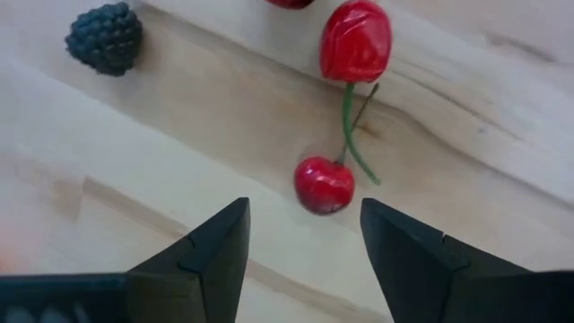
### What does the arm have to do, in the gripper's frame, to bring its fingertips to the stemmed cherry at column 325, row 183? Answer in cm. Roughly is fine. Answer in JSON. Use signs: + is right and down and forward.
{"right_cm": 0, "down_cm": -1, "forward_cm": 1}

